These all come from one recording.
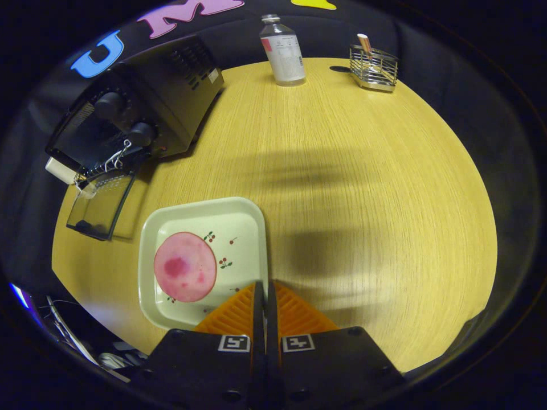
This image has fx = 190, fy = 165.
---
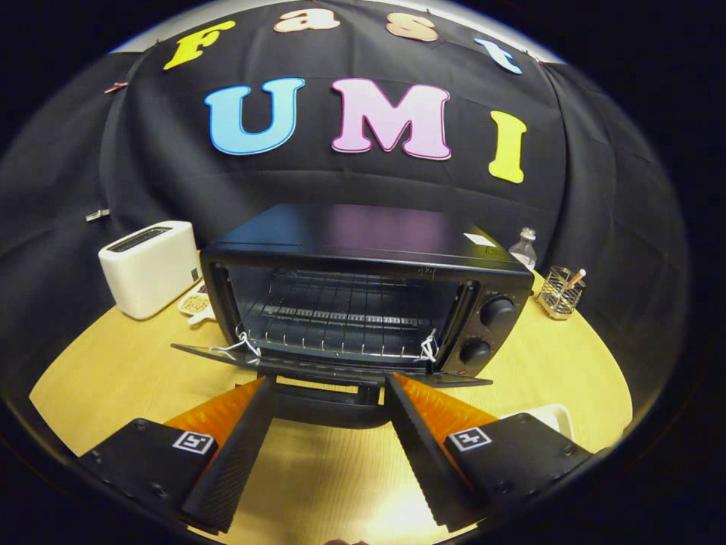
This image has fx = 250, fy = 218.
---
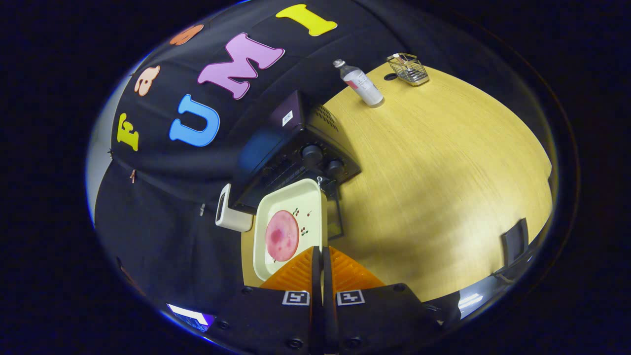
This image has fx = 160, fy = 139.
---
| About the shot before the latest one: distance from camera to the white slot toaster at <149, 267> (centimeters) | 33.3 |
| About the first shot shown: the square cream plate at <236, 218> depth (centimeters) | 18.3 |
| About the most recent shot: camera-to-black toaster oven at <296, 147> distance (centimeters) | 26.1 |
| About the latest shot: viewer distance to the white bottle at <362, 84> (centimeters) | 32.6 |
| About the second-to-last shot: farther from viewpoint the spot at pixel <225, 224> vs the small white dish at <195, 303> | spot at pixel <225, 224> |
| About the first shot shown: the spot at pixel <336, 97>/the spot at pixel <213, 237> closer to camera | spot at pixel <213, 237> |
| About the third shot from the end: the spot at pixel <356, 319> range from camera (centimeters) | 12.3 |
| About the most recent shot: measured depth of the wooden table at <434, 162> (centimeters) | 24.6 |
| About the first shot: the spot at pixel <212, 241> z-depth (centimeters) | 17.7 |
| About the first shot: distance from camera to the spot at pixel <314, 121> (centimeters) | 22.4 |
